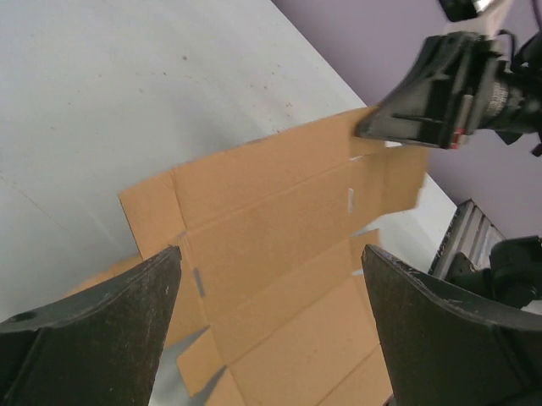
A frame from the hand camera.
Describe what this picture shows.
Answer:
A partly folded piece of brown cardboard with flaps and slots sits over a pale surface, with dark gripper fingers in the foreground and another black robotic gripper at the upper right.
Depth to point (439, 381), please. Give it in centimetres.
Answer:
8.1 centimetres
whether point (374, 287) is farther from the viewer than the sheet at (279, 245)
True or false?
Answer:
false
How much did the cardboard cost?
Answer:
The photo doesn't show what the cardboard cost, so I can't tell.
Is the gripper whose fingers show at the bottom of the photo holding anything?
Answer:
No, its two dark fingers are apart and don't appear to be gripping anything.
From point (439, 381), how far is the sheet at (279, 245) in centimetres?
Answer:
22.6 centimetres
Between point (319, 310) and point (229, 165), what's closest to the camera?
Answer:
point (229, 165)
